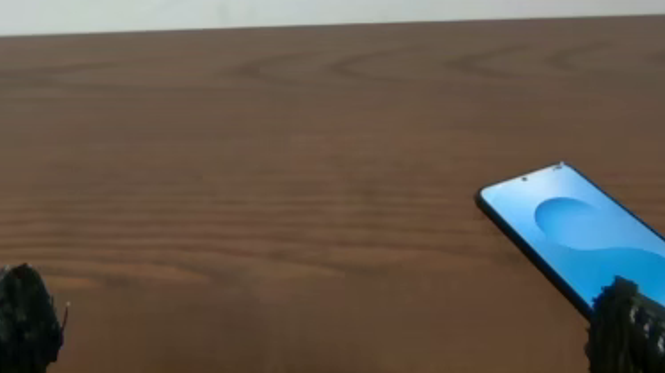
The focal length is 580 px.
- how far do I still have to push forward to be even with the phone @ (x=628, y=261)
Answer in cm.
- The phone @ (x=628, y=261): 17.5 cm.
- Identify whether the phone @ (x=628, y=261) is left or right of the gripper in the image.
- Right, as far as I can tell.
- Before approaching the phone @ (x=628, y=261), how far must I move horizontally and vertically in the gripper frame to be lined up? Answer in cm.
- It's 16.8 cm right and 13.7 cm down in the gripper's frame.
